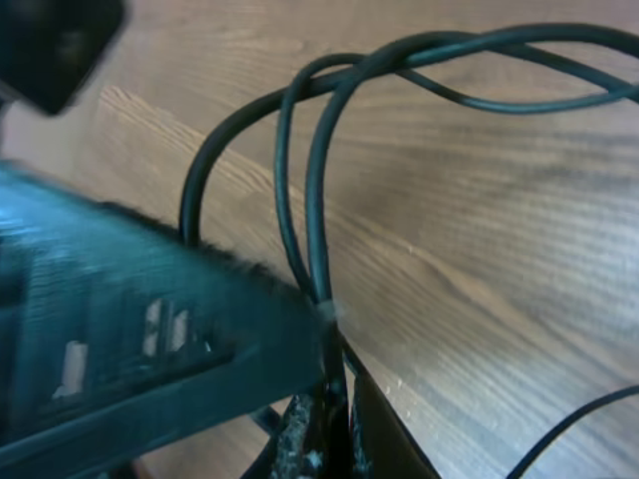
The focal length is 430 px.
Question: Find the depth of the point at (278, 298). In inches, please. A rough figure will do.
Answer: 3 inches

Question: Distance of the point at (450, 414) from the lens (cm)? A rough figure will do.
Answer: 26 centimetres

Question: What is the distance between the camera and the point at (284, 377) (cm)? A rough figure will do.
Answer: 8 centimetres

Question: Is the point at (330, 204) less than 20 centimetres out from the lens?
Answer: Nope

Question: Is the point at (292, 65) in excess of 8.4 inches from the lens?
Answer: Yep

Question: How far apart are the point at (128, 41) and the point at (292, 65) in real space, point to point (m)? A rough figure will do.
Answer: 0.42 metres

